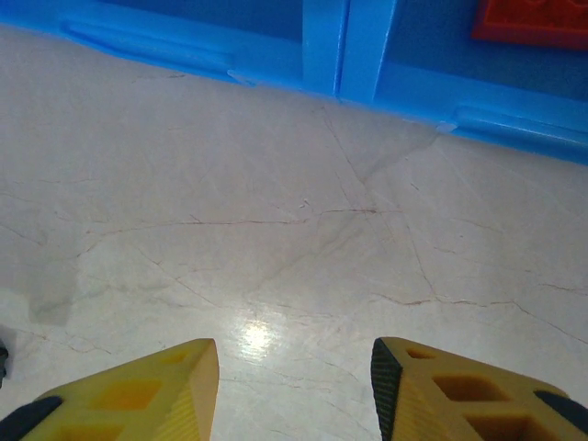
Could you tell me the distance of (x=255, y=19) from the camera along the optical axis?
17.7cm

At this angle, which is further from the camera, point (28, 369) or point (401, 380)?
point (28, 369)

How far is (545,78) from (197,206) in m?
0.179

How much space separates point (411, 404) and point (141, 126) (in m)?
0.193

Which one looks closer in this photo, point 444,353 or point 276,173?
point 444,353

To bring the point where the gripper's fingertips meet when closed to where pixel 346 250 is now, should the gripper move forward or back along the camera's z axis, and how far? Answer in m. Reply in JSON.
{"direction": "forward", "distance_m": 0.099}

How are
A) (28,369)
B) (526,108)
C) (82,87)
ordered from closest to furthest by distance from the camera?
(526,108), (82,87), (28,369)

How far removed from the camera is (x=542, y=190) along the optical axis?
0.549 feet

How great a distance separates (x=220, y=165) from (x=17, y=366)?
21.5cm

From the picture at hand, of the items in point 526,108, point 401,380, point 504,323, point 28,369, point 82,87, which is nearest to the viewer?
point 401,380

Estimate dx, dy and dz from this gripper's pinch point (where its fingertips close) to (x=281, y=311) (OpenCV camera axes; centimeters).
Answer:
(-0.6, 1.6, 11.4)

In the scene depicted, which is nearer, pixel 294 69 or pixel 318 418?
pixel 294 69

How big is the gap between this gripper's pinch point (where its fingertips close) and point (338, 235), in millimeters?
105

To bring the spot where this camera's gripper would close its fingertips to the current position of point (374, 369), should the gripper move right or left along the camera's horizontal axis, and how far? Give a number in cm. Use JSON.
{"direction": "right", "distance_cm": 2.0}

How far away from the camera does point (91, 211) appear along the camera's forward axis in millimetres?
220

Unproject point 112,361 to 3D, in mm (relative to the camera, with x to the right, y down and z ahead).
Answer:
(-118, 93, 239)

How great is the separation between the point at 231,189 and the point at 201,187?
1.8cm

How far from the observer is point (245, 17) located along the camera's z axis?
0.583ft

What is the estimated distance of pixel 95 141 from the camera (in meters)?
0.210

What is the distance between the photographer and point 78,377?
0.248 metres

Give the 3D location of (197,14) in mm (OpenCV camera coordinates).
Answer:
(-47, -106, 182)

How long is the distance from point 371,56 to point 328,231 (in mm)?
102

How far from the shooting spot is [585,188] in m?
0.163

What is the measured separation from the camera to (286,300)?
0.205m

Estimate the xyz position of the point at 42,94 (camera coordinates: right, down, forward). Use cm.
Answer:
(-14.6, -7.6, 21.1)

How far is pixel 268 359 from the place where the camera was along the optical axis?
0.214 m

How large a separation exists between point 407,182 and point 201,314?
14.0cm
